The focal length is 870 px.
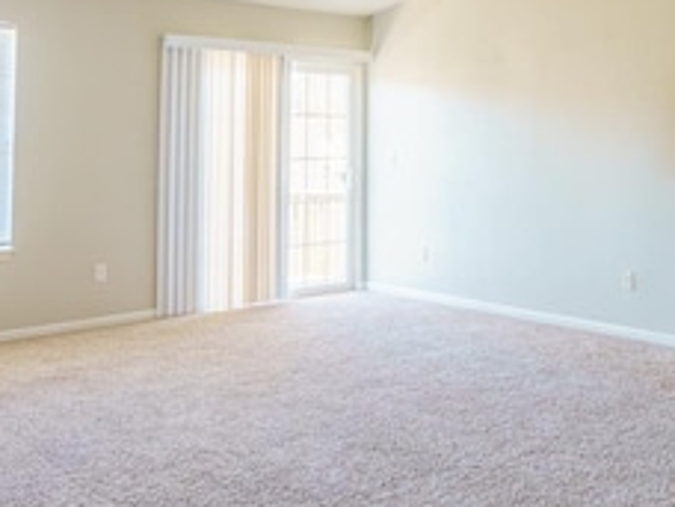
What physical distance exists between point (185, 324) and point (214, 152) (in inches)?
51.5

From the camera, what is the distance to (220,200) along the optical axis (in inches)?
271

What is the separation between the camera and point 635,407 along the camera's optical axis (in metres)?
4.30

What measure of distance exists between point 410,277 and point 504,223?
1.15 meters

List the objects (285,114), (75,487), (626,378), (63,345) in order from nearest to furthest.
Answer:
(75,487) < (626,378) < (63,345) < (285,114)

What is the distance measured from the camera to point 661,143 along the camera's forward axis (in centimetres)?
534

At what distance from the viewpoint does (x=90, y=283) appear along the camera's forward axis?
6.41 meters

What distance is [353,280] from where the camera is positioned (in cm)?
768

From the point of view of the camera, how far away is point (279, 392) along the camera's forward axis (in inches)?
187

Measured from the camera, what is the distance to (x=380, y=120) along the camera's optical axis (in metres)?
7.42

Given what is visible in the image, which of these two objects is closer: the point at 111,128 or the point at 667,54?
the point at 667,54

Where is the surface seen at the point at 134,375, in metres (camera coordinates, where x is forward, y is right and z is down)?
(5.17, -1.09, 0.63)

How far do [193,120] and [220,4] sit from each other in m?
0.93

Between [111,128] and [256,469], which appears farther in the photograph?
[111,128]

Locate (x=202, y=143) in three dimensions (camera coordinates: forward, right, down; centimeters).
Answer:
(671, -99, -86)

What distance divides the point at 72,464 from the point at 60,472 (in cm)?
9

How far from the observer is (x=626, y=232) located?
18.4 ft

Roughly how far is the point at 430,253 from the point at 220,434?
3254mm

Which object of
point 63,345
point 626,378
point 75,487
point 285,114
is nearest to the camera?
point 75,487

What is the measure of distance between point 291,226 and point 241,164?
732mm

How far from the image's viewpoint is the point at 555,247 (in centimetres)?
606

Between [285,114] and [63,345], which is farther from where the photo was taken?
[285,114]

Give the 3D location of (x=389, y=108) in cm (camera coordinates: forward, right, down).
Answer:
(732, 46, -125)
